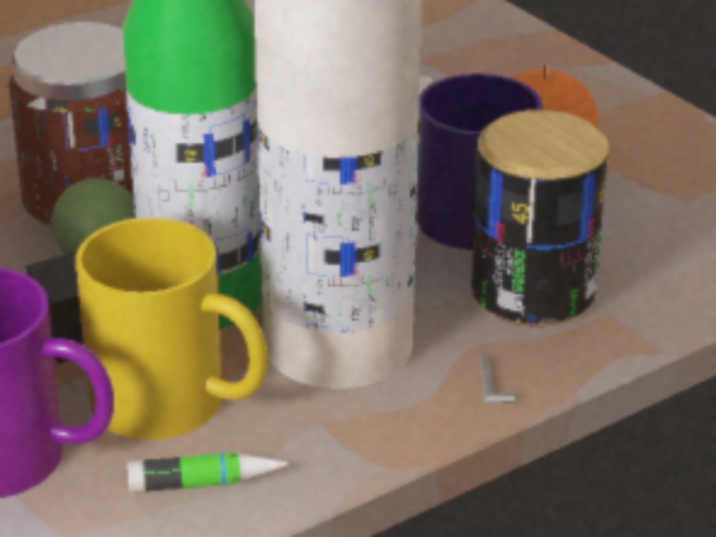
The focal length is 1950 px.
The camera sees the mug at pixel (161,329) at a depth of 1.048 meters.
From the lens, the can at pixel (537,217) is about 1.134 meters away.
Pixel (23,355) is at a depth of 1.007 meters.
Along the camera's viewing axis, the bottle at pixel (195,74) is 1.077 meters out.
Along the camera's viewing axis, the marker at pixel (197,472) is 1.046 meters out.
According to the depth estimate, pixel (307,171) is 1.051 meters from the camera.
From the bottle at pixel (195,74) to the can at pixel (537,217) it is 0.214 meters.
